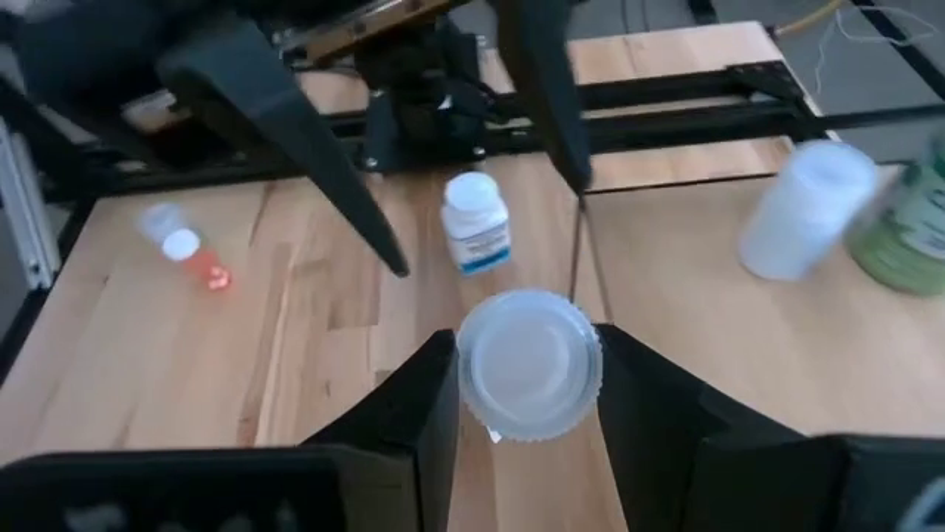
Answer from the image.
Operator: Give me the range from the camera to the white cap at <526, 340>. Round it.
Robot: about 10 cm
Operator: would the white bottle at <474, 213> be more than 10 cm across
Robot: no
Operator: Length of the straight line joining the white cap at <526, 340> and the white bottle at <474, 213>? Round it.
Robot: about 26 cm
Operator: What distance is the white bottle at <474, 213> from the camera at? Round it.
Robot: about 35 cm
